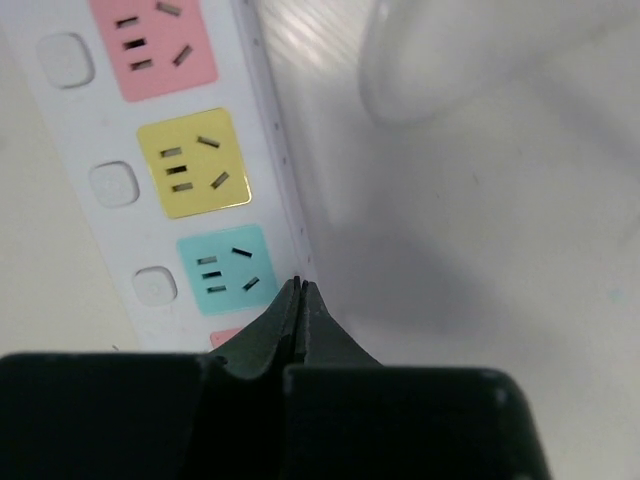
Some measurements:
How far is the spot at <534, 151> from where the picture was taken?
About 16.1 centimetres.
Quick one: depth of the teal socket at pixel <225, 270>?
About 15.3 centimetres.
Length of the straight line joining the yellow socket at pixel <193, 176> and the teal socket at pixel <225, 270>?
About 3.8 centimetres.
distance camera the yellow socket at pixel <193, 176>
About 14.0 centimetres.
